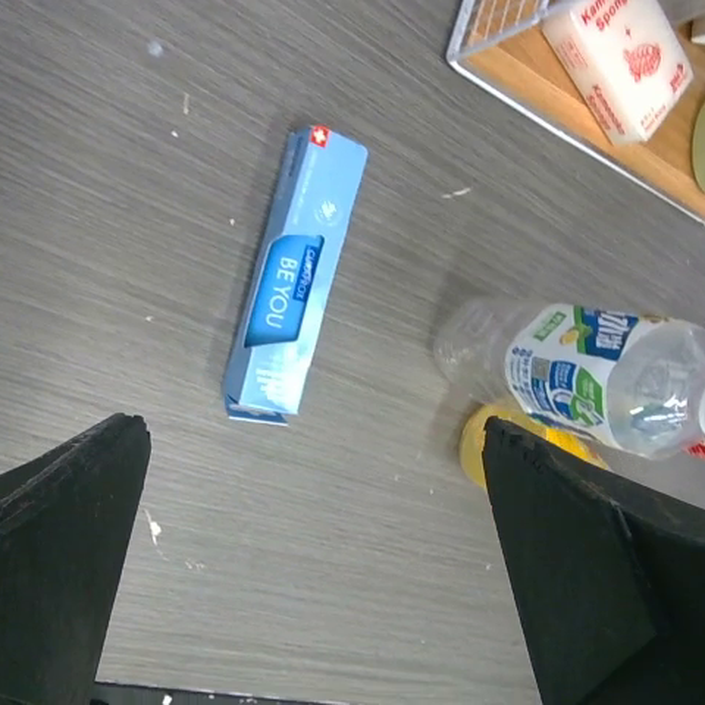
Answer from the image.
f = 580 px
If the aim is to nudge the bottle at (641, 385) so it ends up further from the blue label at (288, 275), should the gripper contact the bottle at (641, 385) on its right or left side from the camera's perspective?
Answer:
Left
Looking at the front of a transparency of this image, is the bottle at (641, 385) on the left or right of the blue label at (288, 275)?
Answer:
Right
